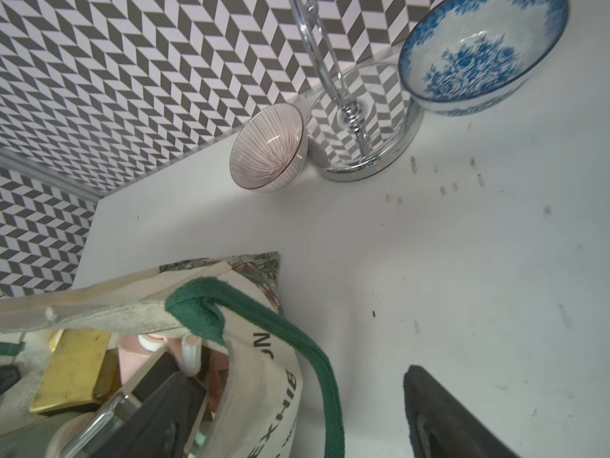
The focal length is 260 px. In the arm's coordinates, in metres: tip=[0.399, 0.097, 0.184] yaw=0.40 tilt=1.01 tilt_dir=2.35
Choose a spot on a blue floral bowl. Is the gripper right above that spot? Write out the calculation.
Blue floral bowl: at (476, 45)
Spot straight below the gripper: (375, 373)
Offset right in the image ≈ 0.157 m
Offset up in the image ≈ 0.299 m
Image right, in the arm's axes = (cos(yaw), sin(yaw)) = (cos(0.40), sin(0.40)) = (0.921, 0.389)
Image up, in the arm's axes = (-sin(yaw), cos(yaw)) = (-0.389, 0.921)
Move = offset right × image right + offset up × image up = 0.157 × (0.921, 0.389) + 0.299 × (-0.389, 0.921) = (0.028, 0.336) m
New position = tip + move = (0.399, 0.097) + (0.028, 0.336) = (0.427, 0.433) m
Distance to move = √(0.028² + 0.336²) = 0.337 m
Lined up (within 0.02 m)? 0.337 ≥ 0.02, so no
